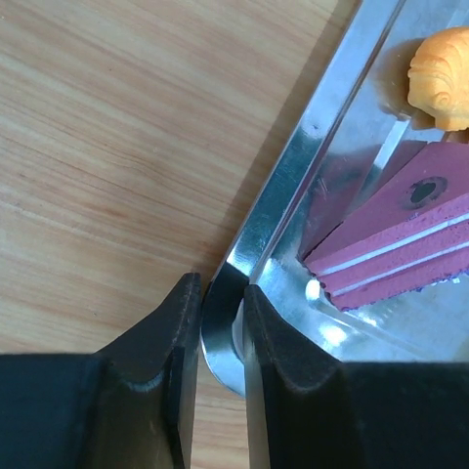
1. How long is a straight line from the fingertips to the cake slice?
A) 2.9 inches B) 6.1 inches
A
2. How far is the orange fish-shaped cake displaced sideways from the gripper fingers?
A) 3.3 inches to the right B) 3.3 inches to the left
A
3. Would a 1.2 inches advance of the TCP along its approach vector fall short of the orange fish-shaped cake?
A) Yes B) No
A
